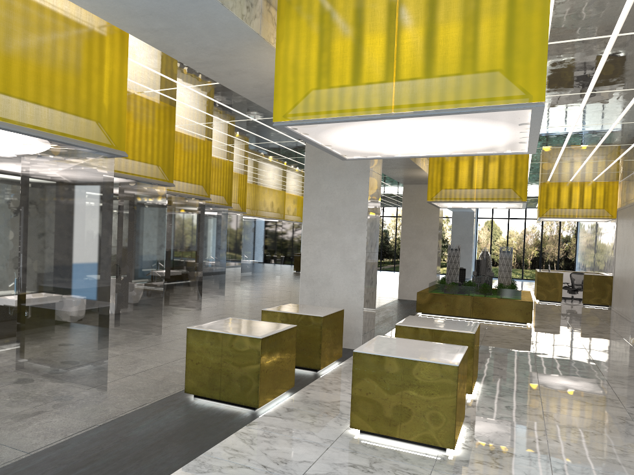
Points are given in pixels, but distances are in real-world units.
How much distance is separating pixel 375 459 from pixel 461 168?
50.9 feet

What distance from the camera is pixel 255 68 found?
9.06 m

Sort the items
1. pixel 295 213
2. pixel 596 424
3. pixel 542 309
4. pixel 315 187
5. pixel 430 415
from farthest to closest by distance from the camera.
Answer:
pixel 295 213 → pixel 542 309 → pixel 315 187 → pixel 596 424 → pixel 430 415

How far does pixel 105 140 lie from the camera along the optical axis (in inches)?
319

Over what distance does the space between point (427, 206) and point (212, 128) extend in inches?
523

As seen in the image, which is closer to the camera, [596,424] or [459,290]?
[596,424]

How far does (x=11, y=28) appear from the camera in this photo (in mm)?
6320

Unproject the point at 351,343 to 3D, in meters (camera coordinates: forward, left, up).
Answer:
(13.97, -0.78, -2.60)

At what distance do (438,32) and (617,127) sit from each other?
11.8m

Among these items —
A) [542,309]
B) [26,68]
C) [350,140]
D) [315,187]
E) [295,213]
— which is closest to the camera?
[26,68]

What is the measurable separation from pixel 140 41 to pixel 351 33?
395 cm

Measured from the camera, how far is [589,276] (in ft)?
97.5

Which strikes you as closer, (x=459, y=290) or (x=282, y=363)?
(x=282, y=363)

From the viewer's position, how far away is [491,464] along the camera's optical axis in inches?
286

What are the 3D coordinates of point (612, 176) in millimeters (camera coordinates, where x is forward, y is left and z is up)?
(27703, -12485, 2625)

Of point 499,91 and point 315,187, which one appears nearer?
point 499,91

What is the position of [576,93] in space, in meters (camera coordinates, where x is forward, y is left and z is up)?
(13.25, -5.28, 3.01)

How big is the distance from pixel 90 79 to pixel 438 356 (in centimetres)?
624

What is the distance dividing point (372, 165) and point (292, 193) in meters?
26.9

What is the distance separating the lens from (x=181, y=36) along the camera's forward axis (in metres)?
7.49

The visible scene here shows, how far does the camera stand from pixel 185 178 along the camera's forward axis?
17.4m

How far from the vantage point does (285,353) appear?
9.13m

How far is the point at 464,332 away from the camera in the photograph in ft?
33.6
